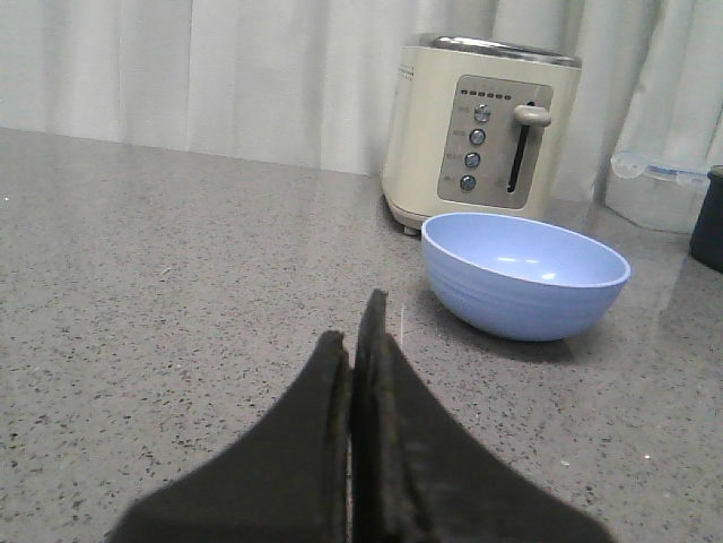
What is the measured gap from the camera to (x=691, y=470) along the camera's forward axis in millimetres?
260

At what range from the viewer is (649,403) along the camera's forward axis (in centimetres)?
31.0

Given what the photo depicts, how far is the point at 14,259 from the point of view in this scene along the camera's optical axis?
0.380 m

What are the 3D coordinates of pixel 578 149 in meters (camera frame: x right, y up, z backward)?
(0.294, 0.131, -0.758)

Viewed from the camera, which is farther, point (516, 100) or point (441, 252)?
point (516, 100)

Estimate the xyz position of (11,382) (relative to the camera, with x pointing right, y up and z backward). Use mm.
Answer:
(-162, -63, -258)

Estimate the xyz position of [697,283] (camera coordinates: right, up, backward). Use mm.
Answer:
(309, -34, -516)

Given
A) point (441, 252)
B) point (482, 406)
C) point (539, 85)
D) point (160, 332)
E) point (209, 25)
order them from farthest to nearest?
1. point (209, 25)
2. point (539, 85)
3. point (441, 252)
4. point (160, 332)
5. point (482, 406)

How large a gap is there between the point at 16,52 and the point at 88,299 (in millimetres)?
544

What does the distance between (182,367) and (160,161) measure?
0.471m

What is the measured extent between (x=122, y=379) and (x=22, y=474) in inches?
2.60

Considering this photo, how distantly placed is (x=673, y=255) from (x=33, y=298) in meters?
0.588

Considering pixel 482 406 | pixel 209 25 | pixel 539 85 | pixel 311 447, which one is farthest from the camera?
pixel 209 25

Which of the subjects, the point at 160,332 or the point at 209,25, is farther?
the point at 209,25

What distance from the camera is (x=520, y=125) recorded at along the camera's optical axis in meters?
0.481

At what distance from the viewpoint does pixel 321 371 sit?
102 mm

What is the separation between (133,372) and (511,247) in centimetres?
28.1

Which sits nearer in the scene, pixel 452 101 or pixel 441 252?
pixel 441 252

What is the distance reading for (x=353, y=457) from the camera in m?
0.105

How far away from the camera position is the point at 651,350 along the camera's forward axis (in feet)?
1.224

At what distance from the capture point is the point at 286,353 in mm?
310

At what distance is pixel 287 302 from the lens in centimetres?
37.0

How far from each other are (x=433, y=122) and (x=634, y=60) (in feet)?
1.325
